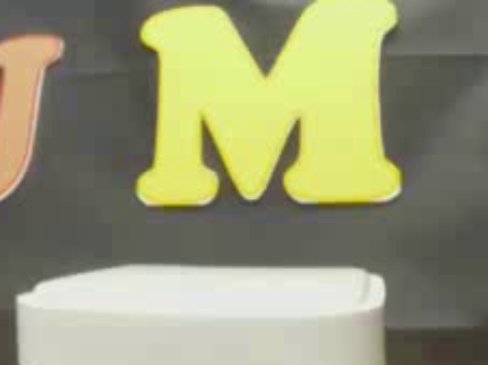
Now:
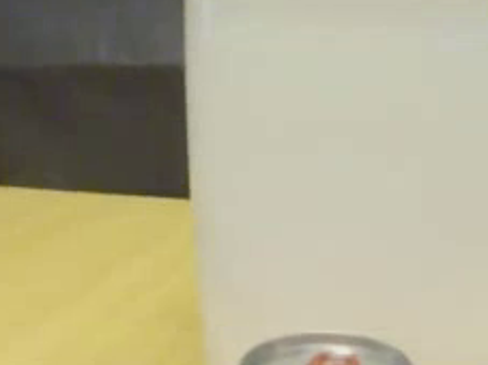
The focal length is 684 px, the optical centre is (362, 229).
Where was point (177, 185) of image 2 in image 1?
out of view
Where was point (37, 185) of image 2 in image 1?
out of view
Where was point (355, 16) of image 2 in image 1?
out of view
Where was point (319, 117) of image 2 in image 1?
out of view
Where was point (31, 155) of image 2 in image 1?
out of view
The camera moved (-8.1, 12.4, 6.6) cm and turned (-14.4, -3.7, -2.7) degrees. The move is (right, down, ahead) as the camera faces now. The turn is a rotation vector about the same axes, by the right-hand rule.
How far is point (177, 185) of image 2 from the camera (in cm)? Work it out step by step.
In image 1: out of view, so can't triangulate
Depth ≈ 88.3 cm
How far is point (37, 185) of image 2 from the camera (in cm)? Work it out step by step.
In image 1: out of view, so can't triangulate
Depth ≈ 91.6 cm
